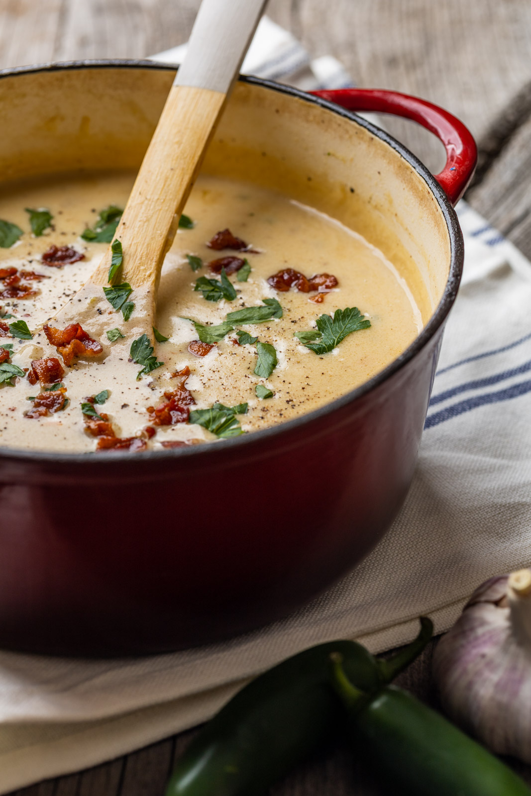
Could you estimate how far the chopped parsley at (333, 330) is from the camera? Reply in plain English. The depth is 24.4 inches.
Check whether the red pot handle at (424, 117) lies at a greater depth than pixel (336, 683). Yes
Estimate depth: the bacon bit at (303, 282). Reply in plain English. I'd say 25.3 inches.
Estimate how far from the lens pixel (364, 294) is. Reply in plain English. Somewhere near 25.5 inches.
